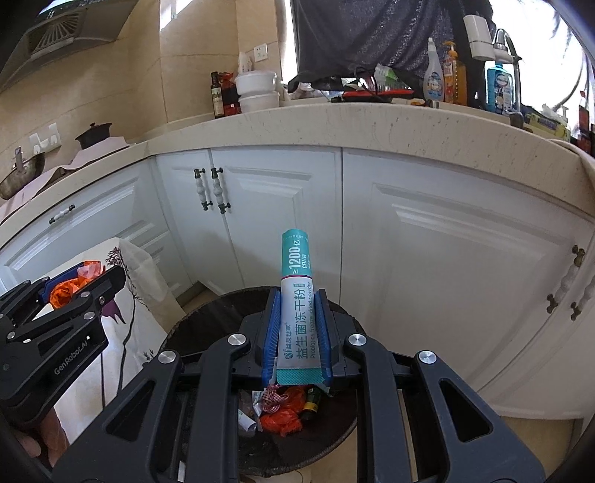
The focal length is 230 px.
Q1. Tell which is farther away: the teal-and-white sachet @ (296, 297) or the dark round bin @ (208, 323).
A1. the dark round bin

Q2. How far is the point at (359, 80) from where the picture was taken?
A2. approx. 27.0 inches

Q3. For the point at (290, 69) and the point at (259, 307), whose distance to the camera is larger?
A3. the point at (290, 69)

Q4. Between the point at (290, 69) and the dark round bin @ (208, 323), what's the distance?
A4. approx. 42.5 inches

